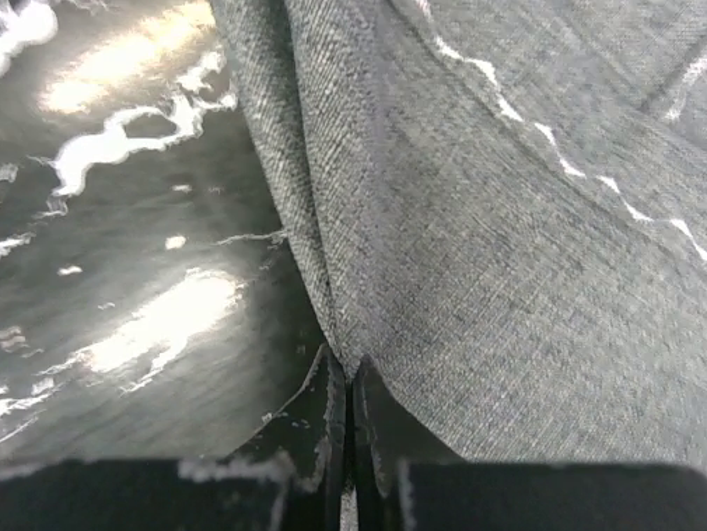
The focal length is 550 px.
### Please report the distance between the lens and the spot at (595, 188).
around 0.148m

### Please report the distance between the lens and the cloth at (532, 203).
around 0.147m

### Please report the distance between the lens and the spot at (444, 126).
around 0.141m

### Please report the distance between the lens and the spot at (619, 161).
around 0.148m

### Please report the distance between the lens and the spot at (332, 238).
around 0.122m

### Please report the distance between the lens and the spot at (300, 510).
around 0.043m

